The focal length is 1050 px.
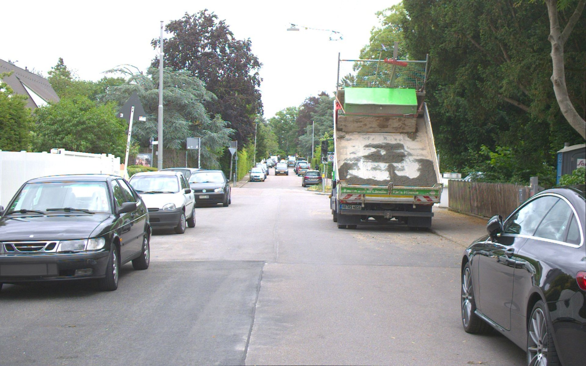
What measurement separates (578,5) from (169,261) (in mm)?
10366

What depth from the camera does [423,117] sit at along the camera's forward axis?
26.9 metres

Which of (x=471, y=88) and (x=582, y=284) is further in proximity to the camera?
(x=471, y=88)

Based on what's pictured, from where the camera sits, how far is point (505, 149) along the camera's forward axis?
33.2 m

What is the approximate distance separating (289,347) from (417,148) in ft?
59.2

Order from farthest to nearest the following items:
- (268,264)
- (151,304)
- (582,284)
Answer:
1. (268,264)
2. (151,304)
3. (582,284)

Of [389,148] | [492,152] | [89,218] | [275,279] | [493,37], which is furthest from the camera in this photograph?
[492,152]

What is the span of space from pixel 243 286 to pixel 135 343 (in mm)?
4368

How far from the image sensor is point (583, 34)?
2317cm

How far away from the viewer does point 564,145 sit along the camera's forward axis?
26.2 m

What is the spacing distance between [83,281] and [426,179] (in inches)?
569

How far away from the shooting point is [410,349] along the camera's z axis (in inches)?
358

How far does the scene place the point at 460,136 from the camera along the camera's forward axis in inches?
1306

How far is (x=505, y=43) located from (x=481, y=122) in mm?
8362

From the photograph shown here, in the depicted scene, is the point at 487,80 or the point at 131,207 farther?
the point at 487,80

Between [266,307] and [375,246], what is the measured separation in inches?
359

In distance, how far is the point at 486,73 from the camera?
2776 centimetres

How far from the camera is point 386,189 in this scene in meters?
24.5

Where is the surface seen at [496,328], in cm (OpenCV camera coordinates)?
(172, 124, 876)

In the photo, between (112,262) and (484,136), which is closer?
(112,262)

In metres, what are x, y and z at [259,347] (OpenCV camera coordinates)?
(-0.27, 1.45, 9.10)

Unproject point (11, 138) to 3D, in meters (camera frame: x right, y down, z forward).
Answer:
(-6.40, -0.94, 23.97)

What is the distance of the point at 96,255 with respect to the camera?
39.7 feet
